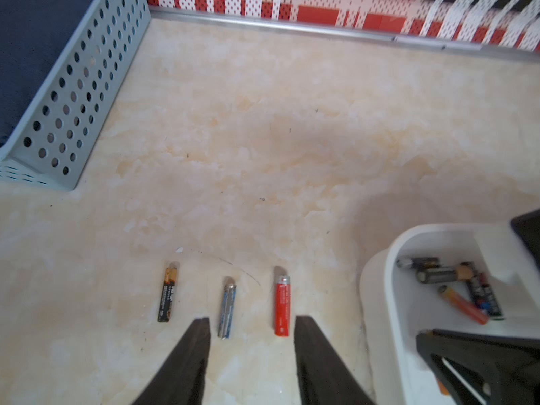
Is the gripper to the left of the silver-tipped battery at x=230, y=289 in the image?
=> nope
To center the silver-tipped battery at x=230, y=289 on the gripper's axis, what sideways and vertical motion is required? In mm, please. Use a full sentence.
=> In the tool frame, pointing the fingers straight at the silver-tipped battery at x=230, y=289 calls for a shift of 17 millimeters left and 77 millimeters down.
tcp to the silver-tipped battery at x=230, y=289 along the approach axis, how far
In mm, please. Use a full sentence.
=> The approach depth from the fingertips to the silver-tipped battery at x=230, y=289 is about 92 millimeters.
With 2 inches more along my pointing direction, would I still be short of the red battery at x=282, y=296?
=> yep
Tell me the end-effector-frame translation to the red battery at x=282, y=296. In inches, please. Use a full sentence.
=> In the end effector's own frame, reaching the red battery at x=282, y=296 takes a move of 1.2 inches right, 3.1 inches down and 3.4 inches forward.
